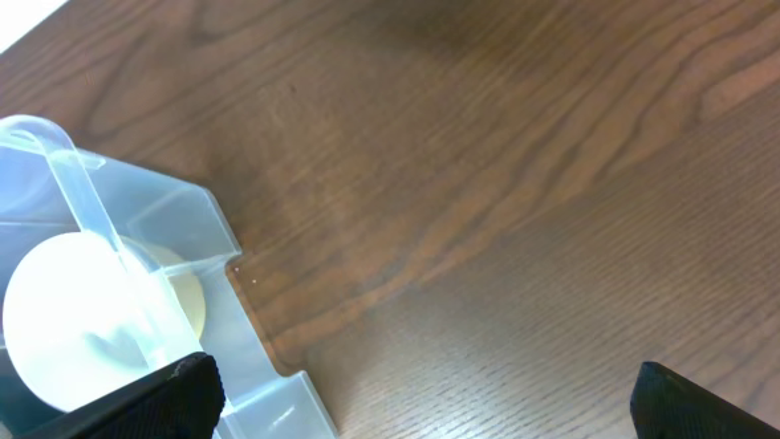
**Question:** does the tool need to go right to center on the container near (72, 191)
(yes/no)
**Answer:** no

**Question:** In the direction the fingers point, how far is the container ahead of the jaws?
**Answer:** Approximately 12.6 cm.

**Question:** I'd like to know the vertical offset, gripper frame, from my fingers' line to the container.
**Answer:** The container is 0.5 cm up.

